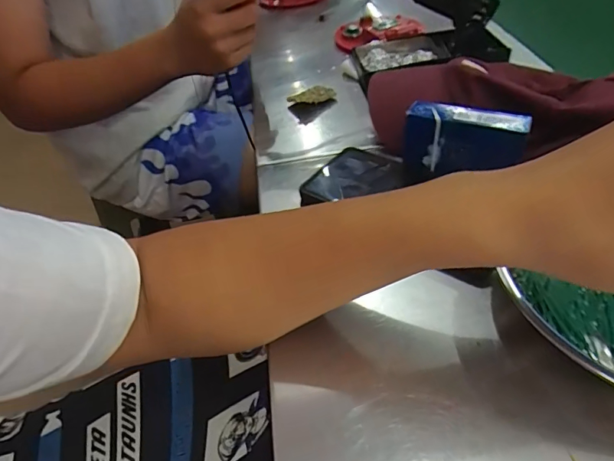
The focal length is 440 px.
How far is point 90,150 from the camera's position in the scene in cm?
77.8

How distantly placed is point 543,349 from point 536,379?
0.021 meters

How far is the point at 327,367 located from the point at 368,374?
0.035 m

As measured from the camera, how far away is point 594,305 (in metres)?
0.264

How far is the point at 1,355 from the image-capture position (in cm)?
20.5

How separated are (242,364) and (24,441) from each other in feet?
0.634

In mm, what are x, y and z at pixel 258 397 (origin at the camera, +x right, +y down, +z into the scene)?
(-41, 140, 365)

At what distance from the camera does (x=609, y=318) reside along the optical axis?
25.8 cm

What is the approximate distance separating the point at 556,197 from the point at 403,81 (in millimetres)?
288

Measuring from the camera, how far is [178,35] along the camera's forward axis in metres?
0.522

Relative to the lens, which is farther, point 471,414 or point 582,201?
point 471,414

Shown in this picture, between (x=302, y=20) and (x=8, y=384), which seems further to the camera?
(x=302, y=20)

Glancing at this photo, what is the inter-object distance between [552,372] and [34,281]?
31.3cm

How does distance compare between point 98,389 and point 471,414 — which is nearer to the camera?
point 471,414

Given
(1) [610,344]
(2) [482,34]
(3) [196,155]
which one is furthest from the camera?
(3) [196,155]

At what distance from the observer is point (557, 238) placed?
16.9 centimetres

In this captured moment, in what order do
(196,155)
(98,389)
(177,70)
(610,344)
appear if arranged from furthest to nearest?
(196,155), (177,70), (98,389), (610,344)

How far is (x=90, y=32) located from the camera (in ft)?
2.102

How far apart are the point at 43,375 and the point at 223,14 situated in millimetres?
406

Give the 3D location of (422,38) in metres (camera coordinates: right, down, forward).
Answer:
(0.141, -0.234, 0.532)

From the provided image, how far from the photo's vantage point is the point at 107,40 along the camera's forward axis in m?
0.657

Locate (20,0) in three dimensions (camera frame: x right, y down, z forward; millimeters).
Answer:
(-464, -373, 706)

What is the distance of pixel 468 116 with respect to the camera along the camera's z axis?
33.8cm
